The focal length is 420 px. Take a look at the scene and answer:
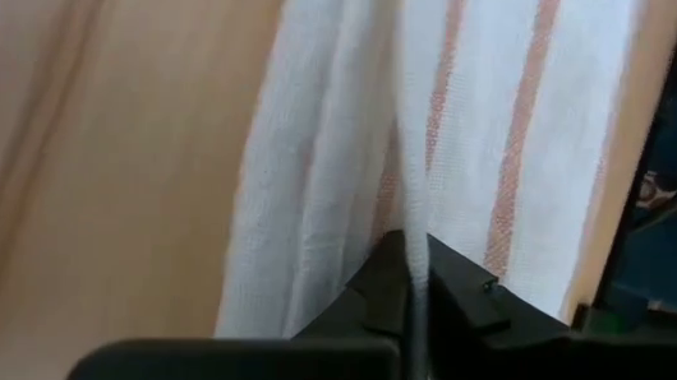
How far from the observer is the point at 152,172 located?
0.243ft

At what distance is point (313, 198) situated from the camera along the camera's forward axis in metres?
0.095

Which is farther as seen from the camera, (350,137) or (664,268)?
(664,268)

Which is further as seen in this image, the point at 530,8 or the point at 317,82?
the point at 530,8

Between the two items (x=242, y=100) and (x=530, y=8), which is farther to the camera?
(x=530, y=8)

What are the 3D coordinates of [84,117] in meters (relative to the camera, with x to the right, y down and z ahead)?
(-0.039, -0.011, 0.067)

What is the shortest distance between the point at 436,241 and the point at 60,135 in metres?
0.074

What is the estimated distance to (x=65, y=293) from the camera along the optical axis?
0.232 ft

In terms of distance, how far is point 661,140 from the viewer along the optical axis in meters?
0.203

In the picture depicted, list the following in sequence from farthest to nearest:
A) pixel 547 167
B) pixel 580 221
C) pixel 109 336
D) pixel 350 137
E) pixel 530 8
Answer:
pixel 580 221
pixel 547 167
pixel 530 8
pixel 350 137
pixel 109 336

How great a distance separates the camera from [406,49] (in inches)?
4.02

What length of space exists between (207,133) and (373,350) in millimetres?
56

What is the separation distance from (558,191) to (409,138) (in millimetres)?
86

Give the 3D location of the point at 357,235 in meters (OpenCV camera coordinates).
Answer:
(0.005, 0.011, 0.102)

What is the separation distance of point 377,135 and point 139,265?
2.30 inches

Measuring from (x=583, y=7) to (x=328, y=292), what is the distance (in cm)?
13.5

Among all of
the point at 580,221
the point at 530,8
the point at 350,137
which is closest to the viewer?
the point at 350,137

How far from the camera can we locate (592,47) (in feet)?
0.492

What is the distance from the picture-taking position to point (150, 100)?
0.071 m

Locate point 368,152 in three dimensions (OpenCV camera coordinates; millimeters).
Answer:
(8, -9, 101)

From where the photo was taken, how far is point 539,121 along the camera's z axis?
14.0 centimetres

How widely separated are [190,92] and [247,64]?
0.47 inches

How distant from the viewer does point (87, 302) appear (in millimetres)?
73
